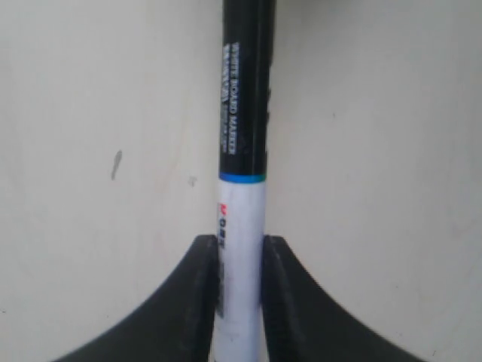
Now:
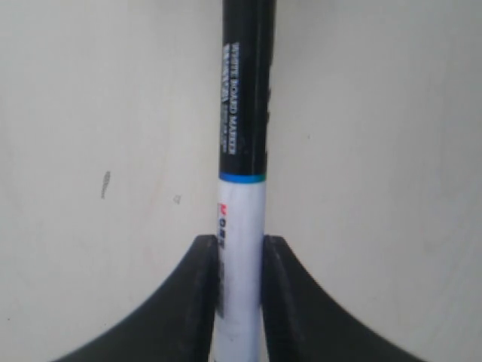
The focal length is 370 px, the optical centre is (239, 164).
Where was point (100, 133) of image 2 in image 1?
[113, 110]
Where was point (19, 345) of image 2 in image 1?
[16, 339]
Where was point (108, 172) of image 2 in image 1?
[120, 152]
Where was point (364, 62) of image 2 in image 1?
[392, 36]
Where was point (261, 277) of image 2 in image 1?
on the gripper
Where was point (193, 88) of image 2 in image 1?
[213, 62]
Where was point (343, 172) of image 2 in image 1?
[367, 153]
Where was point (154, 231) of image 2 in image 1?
[166, 216]
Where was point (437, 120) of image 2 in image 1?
[466, 98]
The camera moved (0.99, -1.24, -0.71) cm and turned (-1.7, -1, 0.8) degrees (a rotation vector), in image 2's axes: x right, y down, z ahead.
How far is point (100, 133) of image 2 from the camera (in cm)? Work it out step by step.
Match in image 1: (113, 110)
Lens distortion: small
With the camera's turn undone = (113, 110) rotated by (1.7, 1, -0.8) degrees = (119, 101)
Parallax in y = 101 - 133 = -32 px
Pixels from centre = 101 - 164 = -63 px
Depth = (focal length * move down - pixels from centre * move ahead) / parallax = (370 * (-1.24) - (-63) * (-0.71)) / (-32) = (-458.8 - 44.73) / (-32) = -503.53 / (-32) = 15.7 cm
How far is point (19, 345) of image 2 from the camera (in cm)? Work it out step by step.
Match in image 1: (16, 339)
Lens distortion: small
With the camera's turn undone = (16, 339) rotated by (1.7, 1, -0.8) degrees = (30, 327)
Parallax in y = 327 - 345 = -18 px
Pixels from centre = 327 - 164 = 163 px
Depth = (focal length * move down - pixels from centre * move ahead) / parallax = (370 * (-1.24) - 163 * (-0.71)) / (-18) = (-458.8 - (-115.73)) / (-18) = -343.07 / (-18) = 19.1 cm
